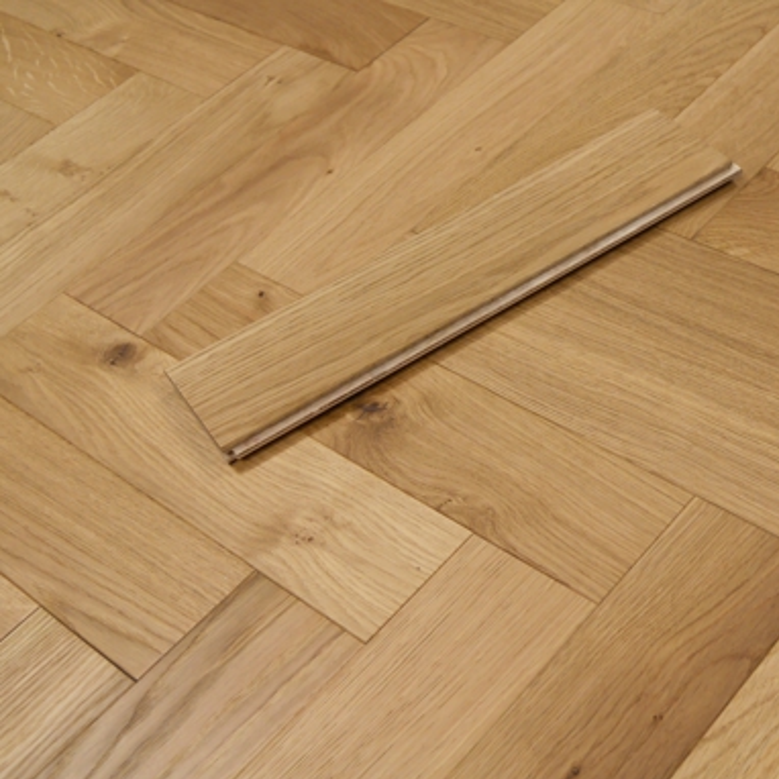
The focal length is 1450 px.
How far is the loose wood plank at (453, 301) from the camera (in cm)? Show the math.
Edge pixels: (199, 423), (701, 141)
Actual size ~ 38.9 cm
Size in the image = sqrt((701 - 199)**2 + (423 - 141)**2) = 576 px
Depth = focal length * actual size / size in the image = 1450 * 38.9 / 576 = 97.9 cm
